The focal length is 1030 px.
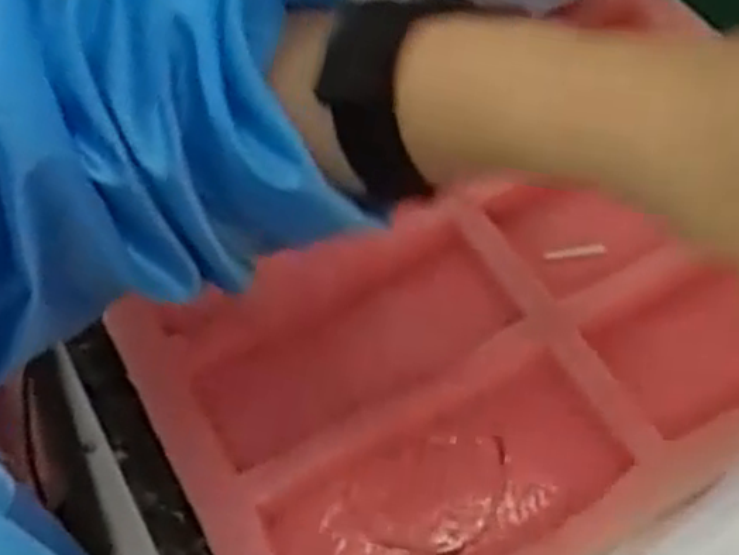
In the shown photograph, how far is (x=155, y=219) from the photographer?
0.360 meters

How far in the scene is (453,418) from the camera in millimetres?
441

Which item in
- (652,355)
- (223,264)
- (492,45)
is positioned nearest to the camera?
(492,45)

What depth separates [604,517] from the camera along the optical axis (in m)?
0.392

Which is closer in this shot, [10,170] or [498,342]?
[10,170]

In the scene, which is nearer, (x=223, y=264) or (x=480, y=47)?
(x=480, y=47)

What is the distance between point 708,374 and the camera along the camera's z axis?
41.8 centimetres

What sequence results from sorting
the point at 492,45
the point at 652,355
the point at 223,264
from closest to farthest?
1. the point at 492,45
2. the point at 223,264
3. the point at 652,355

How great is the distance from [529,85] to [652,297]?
169mm

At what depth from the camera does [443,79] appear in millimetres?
309

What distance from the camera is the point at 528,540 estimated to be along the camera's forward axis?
39.4 centimetres

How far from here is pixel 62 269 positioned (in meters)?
0.380

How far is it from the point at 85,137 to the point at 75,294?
0.273 ft

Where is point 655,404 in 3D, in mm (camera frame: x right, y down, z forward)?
(116, 52, 408)

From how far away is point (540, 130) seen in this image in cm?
31.7

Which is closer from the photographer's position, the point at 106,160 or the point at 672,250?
the point at 106,160

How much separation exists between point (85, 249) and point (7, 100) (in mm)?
67

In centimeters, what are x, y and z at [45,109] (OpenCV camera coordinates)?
(-9.7, -5.0, 33.0)

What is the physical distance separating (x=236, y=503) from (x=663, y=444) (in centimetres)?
17.4

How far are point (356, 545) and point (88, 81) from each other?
20.8 cm

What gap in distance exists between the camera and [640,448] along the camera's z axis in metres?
0.396

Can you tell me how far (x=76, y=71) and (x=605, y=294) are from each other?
23.0 centimetres

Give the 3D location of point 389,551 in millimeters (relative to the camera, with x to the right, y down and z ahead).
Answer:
(8, 112, 418)
